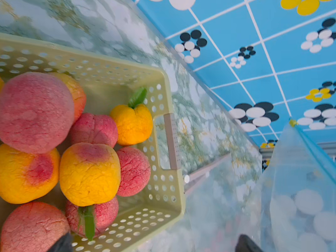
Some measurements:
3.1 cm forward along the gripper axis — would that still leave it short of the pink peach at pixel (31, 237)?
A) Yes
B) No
A
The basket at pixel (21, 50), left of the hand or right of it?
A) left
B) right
A
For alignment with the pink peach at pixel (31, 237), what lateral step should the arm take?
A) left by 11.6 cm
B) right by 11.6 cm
A
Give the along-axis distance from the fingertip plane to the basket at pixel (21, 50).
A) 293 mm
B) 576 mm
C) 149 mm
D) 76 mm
C
